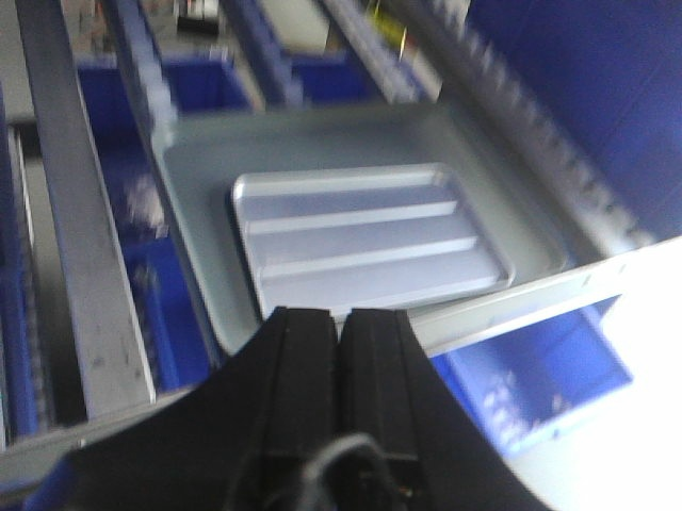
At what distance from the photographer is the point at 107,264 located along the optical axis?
37.4cm

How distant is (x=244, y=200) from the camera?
1.453 ft

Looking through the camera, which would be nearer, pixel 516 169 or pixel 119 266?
pixel 119 266

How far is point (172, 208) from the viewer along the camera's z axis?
409mm

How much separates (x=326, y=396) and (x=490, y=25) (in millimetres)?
728

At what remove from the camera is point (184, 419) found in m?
0.072

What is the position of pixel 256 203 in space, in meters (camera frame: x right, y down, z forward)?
(-0.060, -0.023, 0.446)

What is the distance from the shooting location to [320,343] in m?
0.098

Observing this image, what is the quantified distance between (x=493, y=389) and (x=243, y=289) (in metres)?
0.812

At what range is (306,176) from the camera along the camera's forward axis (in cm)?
48.2

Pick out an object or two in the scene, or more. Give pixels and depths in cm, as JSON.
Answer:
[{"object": "silver tray", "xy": [367, 240], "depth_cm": 45.5}, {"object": "bar", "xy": [533, 293], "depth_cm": 46.0}]

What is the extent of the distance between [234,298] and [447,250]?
201mm

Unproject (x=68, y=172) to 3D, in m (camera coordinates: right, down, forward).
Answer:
(-0.199, -0.045, 0.409)

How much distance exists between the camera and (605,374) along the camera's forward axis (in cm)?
100.1

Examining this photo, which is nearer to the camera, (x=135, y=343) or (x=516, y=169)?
(x=135, y=343)

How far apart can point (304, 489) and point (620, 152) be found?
24.66 inches

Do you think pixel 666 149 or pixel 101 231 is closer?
pixel 101 231

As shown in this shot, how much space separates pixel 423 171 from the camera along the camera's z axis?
54.1 cm
